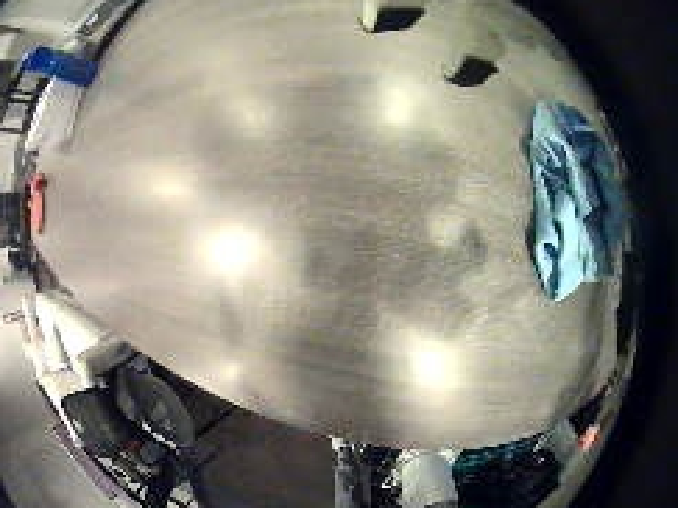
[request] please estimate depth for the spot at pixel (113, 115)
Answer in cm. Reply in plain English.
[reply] 17.9 cm or so.
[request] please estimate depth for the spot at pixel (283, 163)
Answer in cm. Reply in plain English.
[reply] 18.2 cm or so.
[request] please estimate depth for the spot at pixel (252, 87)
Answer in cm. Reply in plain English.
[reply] 17.7 cm or so.
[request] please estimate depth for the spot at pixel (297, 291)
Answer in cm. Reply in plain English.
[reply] 18.9 cm or so.
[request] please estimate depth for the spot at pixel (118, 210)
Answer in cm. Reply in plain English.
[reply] 18.9 cm or so.
